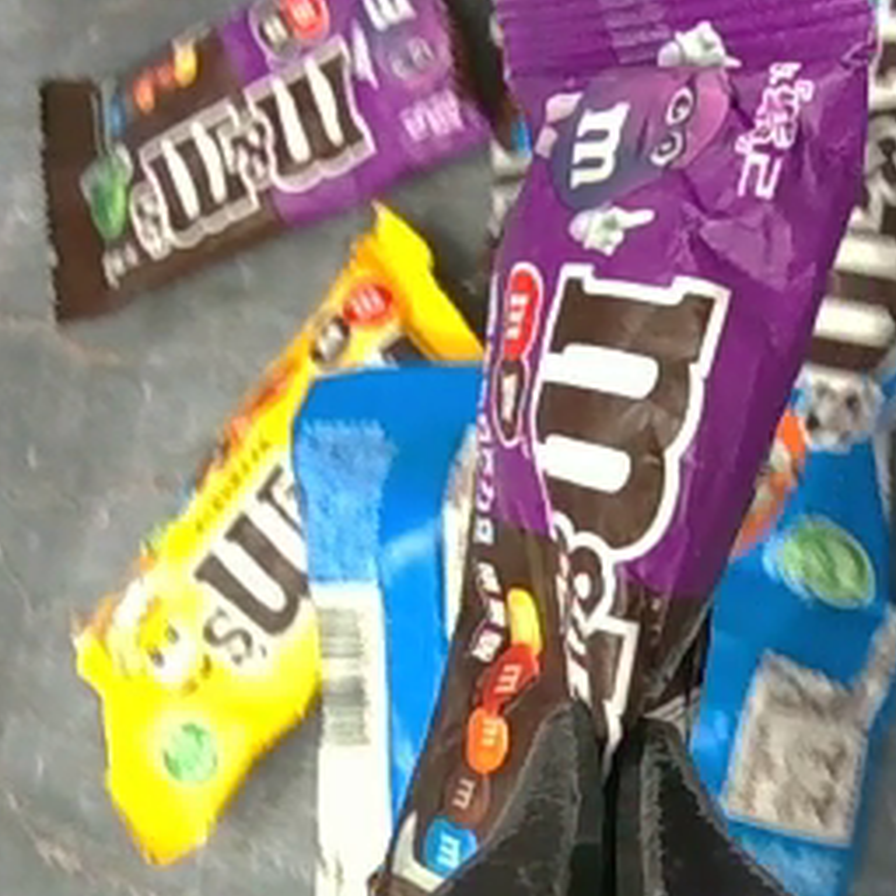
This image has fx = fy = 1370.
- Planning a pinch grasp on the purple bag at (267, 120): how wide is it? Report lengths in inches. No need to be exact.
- about 2 inches
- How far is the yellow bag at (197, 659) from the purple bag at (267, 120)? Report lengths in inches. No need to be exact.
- about 5 inches
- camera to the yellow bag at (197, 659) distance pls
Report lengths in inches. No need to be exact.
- about 11 inches
